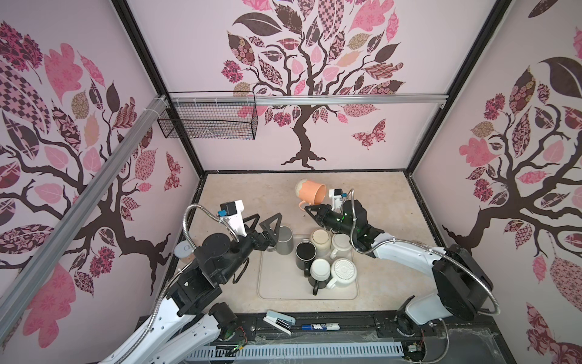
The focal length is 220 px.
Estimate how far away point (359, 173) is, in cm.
122.7
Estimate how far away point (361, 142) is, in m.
1.167
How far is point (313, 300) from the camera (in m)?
0.804
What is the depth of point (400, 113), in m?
1.047
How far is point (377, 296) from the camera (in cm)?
82.3
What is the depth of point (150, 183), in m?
0.847
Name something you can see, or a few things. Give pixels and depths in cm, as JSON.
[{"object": "black wire basket", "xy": [201, 116], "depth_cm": 97.4}, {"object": "black and white mug", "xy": [320, 270], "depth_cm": 78.7}, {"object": "cream mug", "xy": [322, 237], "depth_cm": 87.5}, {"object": "white ribbed mug", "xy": [344, 270], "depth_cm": 79.8}]
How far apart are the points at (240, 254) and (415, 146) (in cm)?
109.4
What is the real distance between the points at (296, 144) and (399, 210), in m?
0.609
